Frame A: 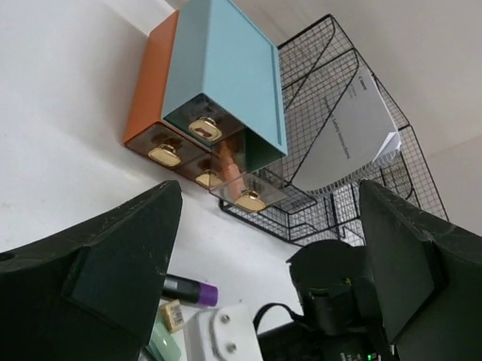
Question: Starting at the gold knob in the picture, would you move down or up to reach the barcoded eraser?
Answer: Down

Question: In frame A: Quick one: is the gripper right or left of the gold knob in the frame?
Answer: Right

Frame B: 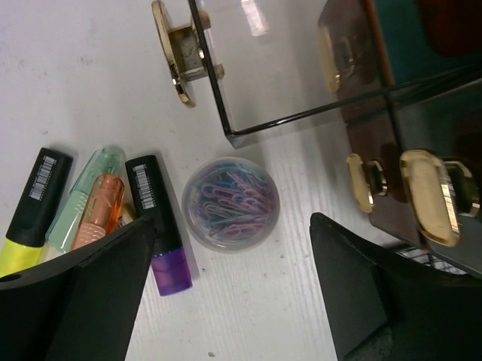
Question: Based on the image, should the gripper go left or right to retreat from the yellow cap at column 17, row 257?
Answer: Right

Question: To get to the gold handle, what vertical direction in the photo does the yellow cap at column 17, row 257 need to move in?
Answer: Up

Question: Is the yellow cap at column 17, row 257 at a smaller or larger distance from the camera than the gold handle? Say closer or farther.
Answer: Farther

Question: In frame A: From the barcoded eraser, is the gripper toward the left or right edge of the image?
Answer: Right

